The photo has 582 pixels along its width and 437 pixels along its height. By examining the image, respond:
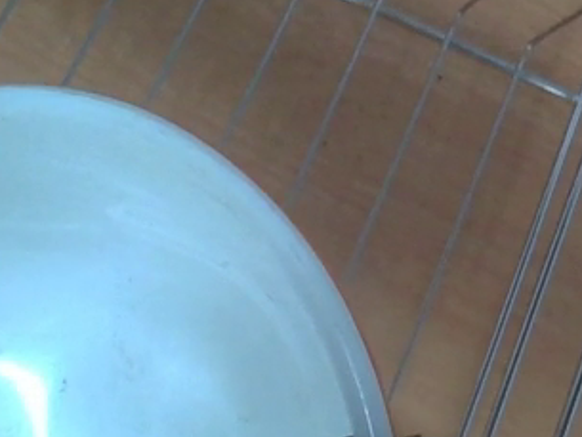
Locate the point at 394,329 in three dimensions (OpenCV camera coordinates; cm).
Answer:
(4.0, 4.2, 28.6)

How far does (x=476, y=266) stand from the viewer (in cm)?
29.2

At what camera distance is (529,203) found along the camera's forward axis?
298 millimetres

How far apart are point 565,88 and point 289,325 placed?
23.2cm

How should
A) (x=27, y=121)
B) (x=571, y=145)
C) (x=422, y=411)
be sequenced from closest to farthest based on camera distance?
(x=27, y=121)
(x=422, y=411)
(x=571, y=145)

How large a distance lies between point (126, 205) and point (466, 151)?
0.205m

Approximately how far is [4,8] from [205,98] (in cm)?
8.6

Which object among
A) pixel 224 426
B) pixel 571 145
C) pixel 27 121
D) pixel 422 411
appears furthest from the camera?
pixel 571 145

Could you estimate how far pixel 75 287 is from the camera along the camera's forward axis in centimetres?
14.3

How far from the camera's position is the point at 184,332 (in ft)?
0.460

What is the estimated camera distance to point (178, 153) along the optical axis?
4.04 inches

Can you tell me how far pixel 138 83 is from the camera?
0.303m

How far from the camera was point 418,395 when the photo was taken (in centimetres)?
28.0

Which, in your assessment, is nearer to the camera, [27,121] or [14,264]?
[27,121]

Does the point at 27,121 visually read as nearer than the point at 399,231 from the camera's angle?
Yes

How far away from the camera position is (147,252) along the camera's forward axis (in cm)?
13.2

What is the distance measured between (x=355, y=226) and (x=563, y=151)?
0.094 meters

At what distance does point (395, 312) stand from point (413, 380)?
2.7cm

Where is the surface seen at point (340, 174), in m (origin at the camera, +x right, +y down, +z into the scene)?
(0.020, -0.017, 0.298)

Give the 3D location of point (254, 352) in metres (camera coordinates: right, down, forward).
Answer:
(-0.006, 0.023, 0.130)

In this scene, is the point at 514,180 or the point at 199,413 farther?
the point at 514,180

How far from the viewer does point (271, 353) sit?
0.127m

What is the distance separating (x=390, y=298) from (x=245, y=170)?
75 millimetres
